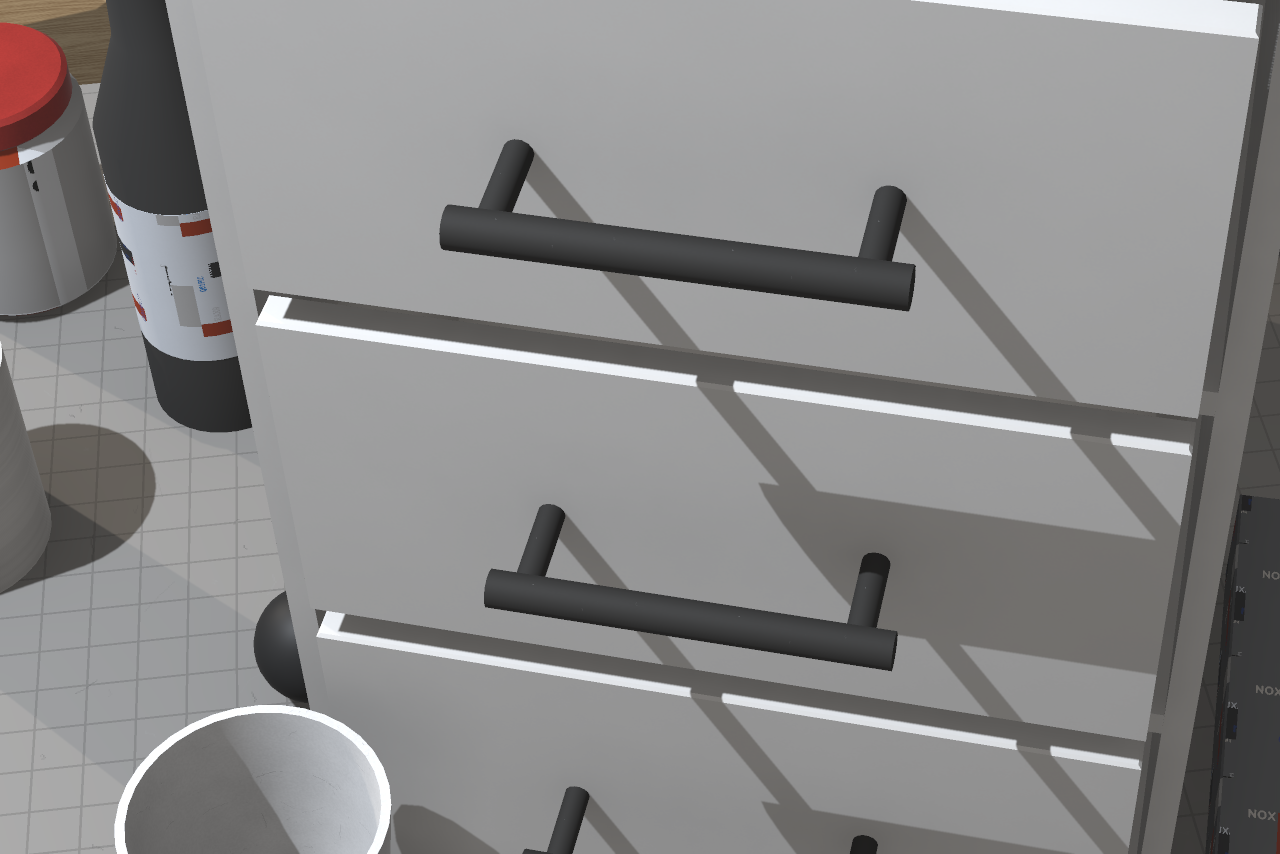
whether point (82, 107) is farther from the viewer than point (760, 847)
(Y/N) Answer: Y
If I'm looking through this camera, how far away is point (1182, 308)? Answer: 25.4 inches
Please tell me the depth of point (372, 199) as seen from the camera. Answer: 26.8 inches
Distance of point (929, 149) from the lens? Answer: 24.7 inches
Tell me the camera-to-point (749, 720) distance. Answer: 31.6 inches
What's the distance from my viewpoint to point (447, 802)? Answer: 34.2 inches
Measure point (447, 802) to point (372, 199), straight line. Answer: 10.2 inches
